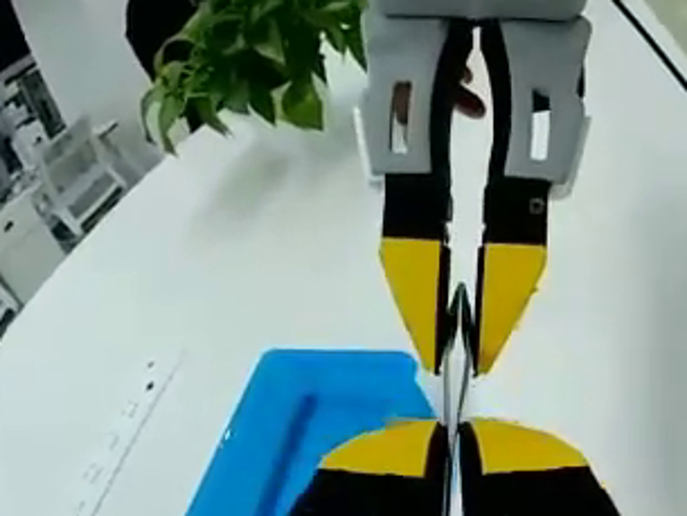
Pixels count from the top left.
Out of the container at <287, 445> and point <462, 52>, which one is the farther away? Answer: The container at <287, 445>
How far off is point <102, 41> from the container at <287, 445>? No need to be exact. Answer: Approx. 316 cm
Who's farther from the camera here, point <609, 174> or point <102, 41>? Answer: Point <102, 41>
